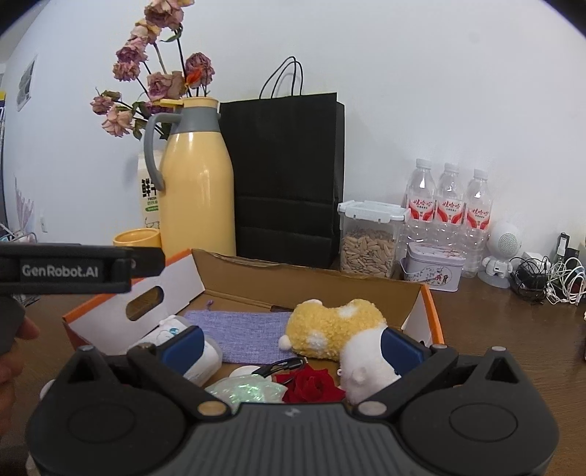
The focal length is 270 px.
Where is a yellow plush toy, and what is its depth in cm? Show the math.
Position in the image: (318, 331)
Opposite edges: (332, 308), (333, 359)
Apparent size = √((333 - 332)² + (359 - 308)²) = 51 px
Actual size ≈ 5.2 cm
Distance from the camera = focal length · actual size / apparent size = 270 · 5.2 / 51 = 27.5 cm
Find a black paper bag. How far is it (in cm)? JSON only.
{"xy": [285, 144], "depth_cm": 46.7}
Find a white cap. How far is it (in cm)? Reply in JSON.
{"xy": [422, 162], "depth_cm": 46.9}
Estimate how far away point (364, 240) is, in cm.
45.7
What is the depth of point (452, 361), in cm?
7.5
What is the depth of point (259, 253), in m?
0.552
